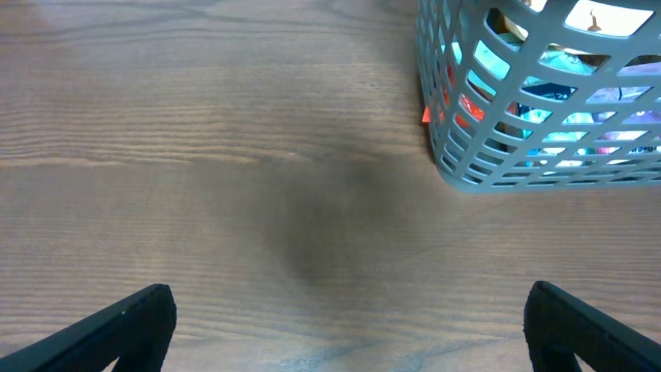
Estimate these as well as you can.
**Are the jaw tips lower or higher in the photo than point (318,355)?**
Higher

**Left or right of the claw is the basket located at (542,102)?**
Right

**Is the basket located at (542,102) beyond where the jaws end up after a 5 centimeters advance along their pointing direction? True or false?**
True

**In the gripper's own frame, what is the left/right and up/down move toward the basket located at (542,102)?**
11.4 centimeters right / 3.4 centimeters up

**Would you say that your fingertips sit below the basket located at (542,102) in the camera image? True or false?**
True

